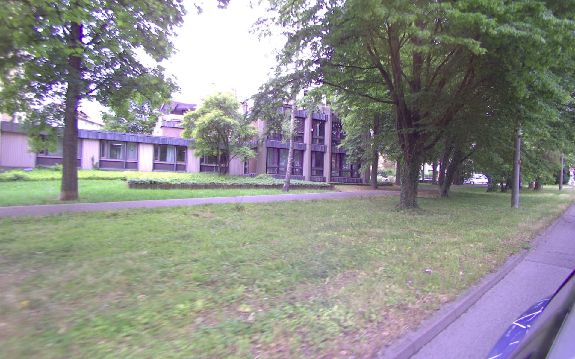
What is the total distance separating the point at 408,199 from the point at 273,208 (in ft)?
18.4

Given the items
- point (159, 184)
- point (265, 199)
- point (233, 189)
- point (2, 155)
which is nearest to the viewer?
point (265, 199)

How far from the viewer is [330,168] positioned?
30.9 m

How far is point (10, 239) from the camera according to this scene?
602 cm

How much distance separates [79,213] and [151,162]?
1993 centimetres

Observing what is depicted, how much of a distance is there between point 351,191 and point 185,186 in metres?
11.5

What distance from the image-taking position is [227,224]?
824cm

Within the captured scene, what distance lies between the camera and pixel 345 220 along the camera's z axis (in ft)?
30.3

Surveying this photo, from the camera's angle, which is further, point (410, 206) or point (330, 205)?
point (330, 205)

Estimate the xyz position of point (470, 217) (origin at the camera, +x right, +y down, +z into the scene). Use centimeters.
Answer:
(644, 136, 1023)

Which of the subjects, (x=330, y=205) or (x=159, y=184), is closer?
(x=330, y=205)

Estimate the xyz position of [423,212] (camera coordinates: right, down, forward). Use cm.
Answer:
(542, 137, 1155)

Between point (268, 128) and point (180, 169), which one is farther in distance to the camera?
point (180, 169)

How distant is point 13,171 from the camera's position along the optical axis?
885 inches

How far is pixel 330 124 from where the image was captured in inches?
1216

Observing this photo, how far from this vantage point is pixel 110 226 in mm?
7567

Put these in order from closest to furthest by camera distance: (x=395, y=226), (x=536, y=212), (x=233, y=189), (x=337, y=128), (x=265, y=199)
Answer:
(x=395, y=226) → (x=536, y=212) → (x=265, y=199) → (x=233, y=189) → (x=337, y=128)

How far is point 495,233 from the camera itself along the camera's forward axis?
283 inches

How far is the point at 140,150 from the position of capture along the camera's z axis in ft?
90.0

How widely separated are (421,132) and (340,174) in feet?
71.2

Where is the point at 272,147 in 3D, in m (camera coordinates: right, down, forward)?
(-1.12, -2.68, 28.36)

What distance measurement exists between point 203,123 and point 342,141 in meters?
12.7

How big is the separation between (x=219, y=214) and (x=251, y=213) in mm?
1255
